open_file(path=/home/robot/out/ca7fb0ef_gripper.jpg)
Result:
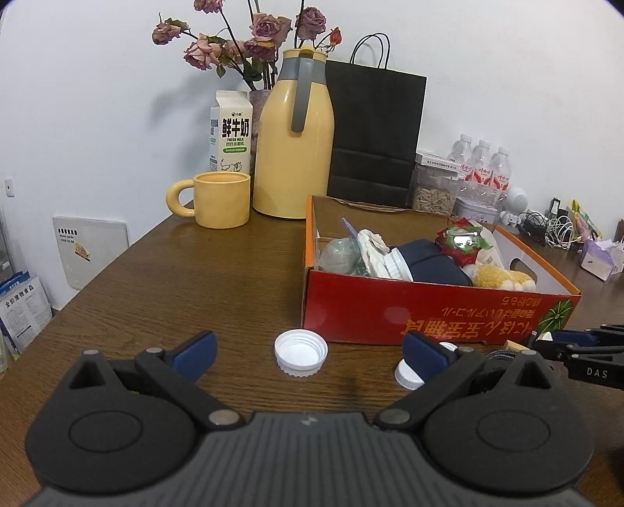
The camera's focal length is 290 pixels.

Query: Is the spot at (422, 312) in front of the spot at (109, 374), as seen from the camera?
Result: No
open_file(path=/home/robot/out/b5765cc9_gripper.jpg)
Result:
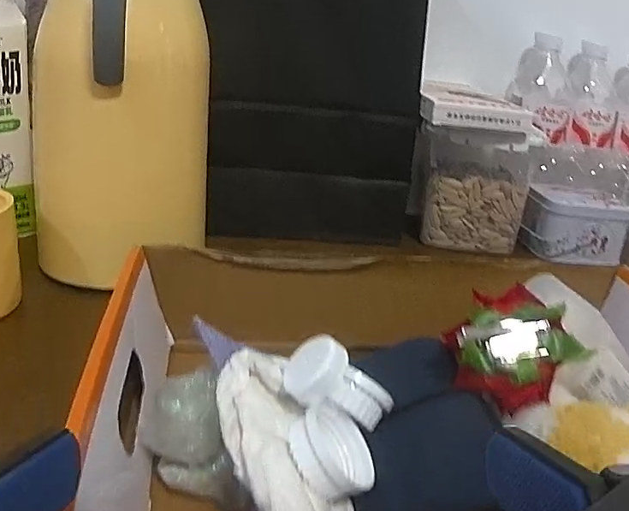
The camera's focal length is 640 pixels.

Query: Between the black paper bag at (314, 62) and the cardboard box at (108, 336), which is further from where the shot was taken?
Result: the black paper bag
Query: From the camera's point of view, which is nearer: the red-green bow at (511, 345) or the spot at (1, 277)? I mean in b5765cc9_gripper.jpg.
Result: That would be the red-green bow at (511, 345).
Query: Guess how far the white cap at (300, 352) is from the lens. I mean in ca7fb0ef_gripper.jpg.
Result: Looks like 21.9cm.
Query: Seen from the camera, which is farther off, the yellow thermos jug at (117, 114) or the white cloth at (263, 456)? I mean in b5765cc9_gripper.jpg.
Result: It would be the yellow thermos jug.
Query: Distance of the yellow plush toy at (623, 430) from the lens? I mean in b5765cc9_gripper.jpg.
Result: Close to 25.2cm.
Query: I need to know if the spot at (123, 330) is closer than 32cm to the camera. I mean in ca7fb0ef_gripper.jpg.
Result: Yes
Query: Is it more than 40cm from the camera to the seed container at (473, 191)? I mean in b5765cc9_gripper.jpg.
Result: Yes
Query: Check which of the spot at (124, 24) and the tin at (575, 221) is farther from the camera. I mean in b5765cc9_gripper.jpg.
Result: Probably the tin at (575, 221).
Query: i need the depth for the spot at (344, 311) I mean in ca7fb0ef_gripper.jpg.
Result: Around 23.2cm.
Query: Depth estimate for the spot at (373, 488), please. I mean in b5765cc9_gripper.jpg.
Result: The camera is 25.6cm from the spot at (373, 488).
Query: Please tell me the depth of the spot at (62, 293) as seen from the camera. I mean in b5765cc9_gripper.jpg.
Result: Around 46.1cm.
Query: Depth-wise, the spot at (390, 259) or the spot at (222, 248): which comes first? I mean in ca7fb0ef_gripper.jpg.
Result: The spot at (390, 259) is nearer the lens.
